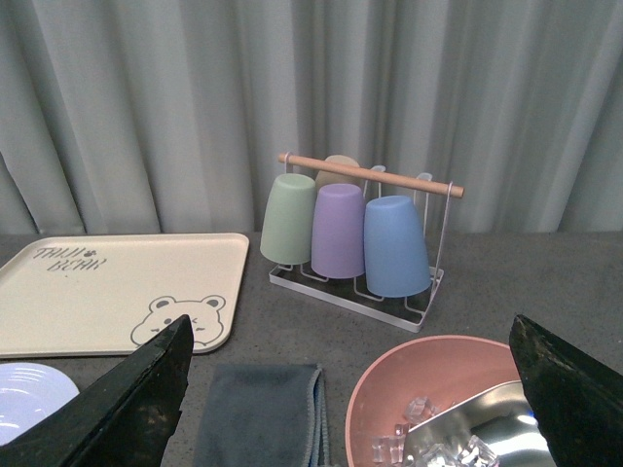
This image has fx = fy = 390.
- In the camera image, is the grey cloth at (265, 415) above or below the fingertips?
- The grey cloth at (265, 415) appears below the fingertips in the camera image.
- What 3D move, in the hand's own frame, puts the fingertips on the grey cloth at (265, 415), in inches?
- It's 2.1 inches left, 10.6 inches down and 6.5 inches forward in the gripper's frame.
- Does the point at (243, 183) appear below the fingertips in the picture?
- No.
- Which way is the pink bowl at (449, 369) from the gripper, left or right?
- From what I can see, right.
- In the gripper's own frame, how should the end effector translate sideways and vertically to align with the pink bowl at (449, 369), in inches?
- Aligning the claw with the pink bowl at (449, 369) in the gripper's frame takes 4.5 inches right and 8.1 inches down.
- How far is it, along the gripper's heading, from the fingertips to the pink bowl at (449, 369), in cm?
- About 16.7 centimeters.
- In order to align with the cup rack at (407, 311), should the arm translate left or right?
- The cup rack at (407, 311)? right.
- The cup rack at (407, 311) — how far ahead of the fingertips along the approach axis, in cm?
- 31.6 centimeters.
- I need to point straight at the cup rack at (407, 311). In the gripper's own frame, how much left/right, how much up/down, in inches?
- To line the gripper up with the cup rack at (407, 311) in its own frame, it should move 4.6 inches right and 10.6 inches down.
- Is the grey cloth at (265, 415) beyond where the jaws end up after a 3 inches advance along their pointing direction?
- Yes.
